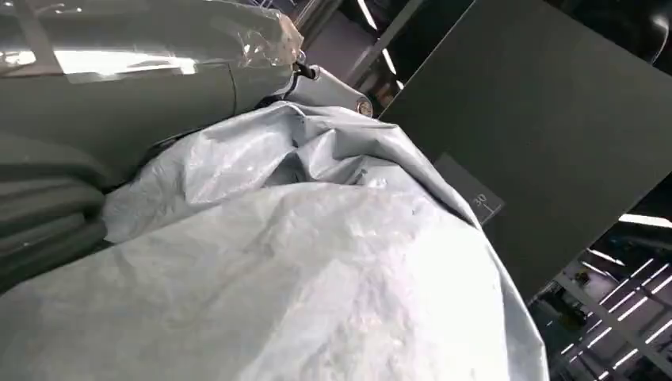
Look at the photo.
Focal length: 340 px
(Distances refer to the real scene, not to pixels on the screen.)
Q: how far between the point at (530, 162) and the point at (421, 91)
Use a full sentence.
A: Going straight from the point at (530, 162) to the point at (421, 91) covers 6.8 centimetres.
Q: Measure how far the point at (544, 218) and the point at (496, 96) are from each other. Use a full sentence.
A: A straight line from the point at (544, 218) to the point at (496, 96) would be 6.7 centimetres long.
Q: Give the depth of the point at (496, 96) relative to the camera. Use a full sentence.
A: From the lens, the point at (496, 96) is about 17.5 centimetres away.
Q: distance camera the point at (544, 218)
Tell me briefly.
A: The depth of the point at (544, 218) is 16.7 centimetres.
